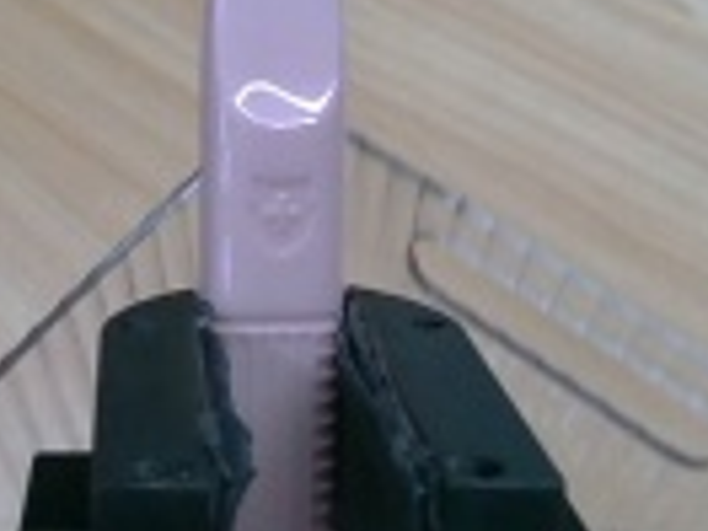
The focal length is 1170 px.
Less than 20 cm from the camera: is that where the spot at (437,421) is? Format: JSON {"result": true}
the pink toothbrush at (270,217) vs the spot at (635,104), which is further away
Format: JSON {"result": "spot at (635,104)"}
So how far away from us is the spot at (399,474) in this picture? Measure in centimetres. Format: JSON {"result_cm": 8.1}
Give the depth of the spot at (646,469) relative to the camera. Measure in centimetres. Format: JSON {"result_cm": 18.4}
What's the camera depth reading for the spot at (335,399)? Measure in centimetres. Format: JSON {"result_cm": 10.1}
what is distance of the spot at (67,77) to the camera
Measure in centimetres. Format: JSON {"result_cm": 34.6}
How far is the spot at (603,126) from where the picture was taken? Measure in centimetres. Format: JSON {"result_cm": 34.1}
